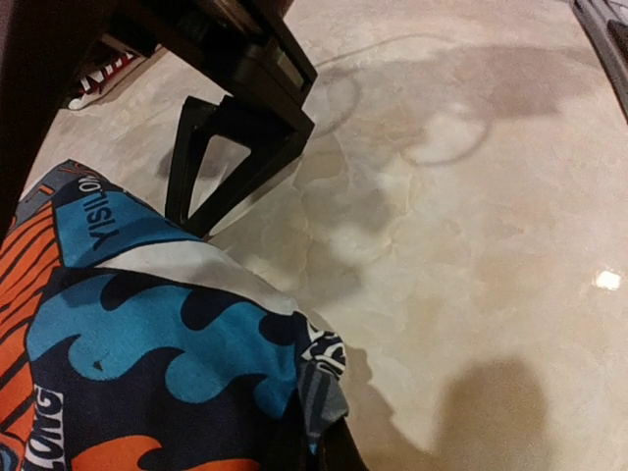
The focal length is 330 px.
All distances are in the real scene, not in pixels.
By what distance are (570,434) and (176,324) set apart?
14.2 cm

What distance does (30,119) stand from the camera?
0.160 ft

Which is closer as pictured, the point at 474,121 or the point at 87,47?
the point at 87,47

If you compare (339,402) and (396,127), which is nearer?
(339,402)

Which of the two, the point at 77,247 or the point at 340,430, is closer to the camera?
the point at 340,430

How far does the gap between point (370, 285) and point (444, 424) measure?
0.063m

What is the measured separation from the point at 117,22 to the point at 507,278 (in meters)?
0.175

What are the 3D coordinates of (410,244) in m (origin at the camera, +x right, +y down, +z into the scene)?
(0.043, 0.006, 0.140)

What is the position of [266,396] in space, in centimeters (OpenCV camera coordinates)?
(-1.1, 4.1, 7.5)

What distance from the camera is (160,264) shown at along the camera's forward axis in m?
0.099

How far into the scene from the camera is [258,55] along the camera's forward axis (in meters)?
0.094

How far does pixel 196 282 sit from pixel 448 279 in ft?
0.316

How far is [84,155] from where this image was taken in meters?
0.261

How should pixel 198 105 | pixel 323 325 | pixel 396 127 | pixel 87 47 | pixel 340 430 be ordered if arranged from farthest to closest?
1. pixel 396 127
2. pixel 198 105
3. pixel 323 325
4. pixel 340 430
5. pixel 87 47

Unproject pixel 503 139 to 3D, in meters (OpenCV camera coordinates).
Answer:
(0.106, -0.050, 0.159)

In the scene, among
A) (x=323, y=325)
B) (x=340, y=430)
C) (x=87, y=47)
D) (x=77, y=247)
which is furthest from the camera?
(x=323, y=325)

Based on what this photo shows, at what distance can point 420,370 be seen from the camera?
0.112 m

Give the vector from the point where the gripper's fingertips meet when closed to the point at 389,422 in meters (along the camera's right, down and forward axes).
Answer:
(0.027, 0.016, 0.012)

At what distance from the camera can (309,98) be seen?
21.5 cm

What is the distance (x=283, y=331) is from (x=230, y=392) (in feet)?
0.077

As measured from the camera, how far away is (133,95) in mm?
301

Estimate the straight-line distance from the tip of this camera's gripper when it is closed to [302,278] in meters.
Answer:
0.061

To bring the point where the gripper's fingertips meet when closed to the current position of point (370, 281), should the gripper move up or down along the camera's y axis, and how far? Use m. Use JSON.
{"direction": "up", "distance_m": 0.032}

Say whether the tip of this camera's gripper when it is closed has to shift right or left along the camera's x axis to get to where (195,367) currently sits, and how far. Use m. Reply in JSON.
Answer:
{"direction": "left", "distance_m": 0.030}

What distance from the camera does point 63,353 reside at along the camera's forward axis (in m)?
0.075

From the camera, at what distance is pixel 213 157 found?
20.4 centimetres

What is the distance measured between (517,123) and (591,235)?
8.0cm
